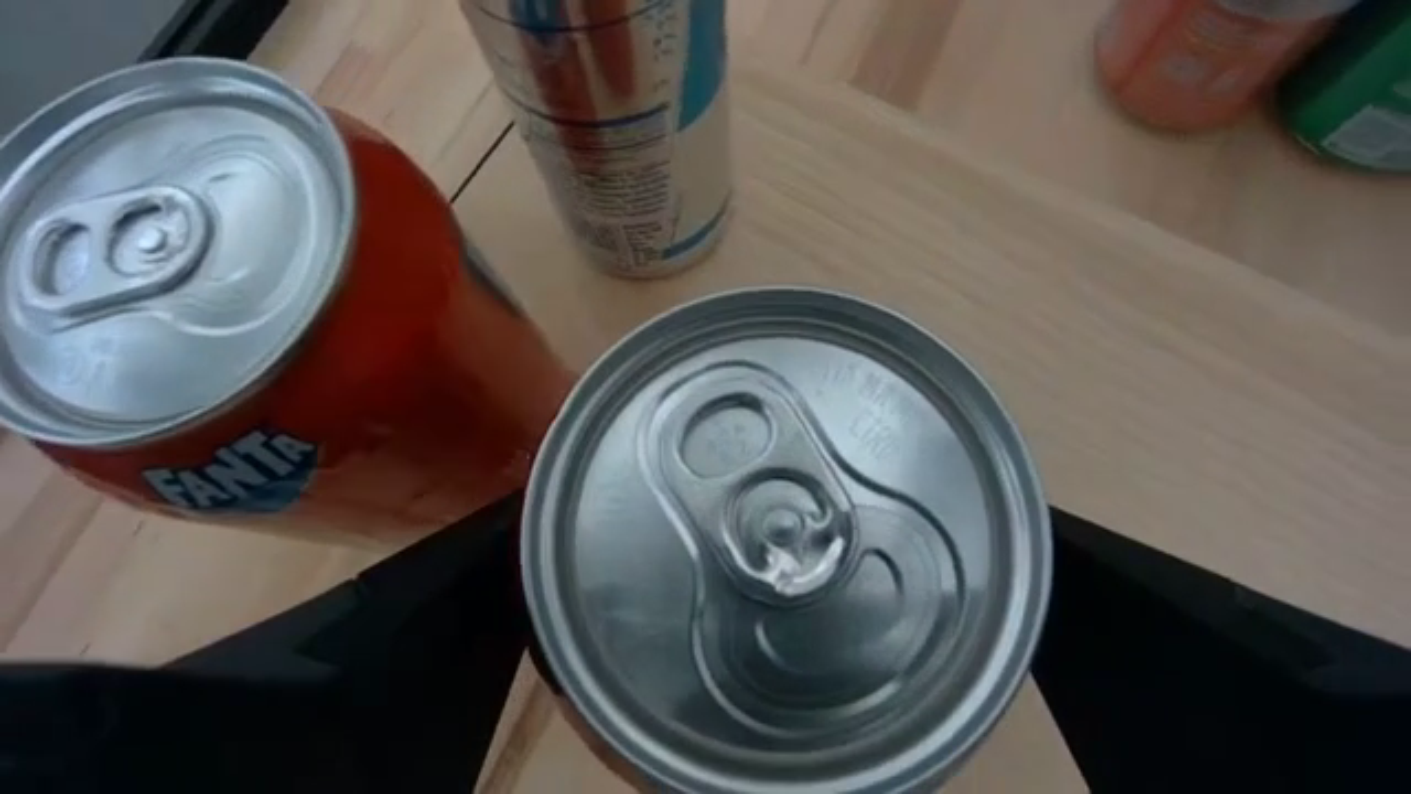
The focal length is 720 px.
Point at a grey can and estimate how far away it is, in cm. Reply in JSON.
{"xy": [790, 543], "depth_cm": 8.0}
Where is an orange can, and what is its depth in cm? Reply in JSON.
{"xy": [281, 371], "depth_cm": 8.5}
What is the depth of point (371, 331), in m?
0.091
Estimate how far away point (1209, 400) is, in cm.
20.4
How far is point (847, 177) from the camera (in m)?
0.230
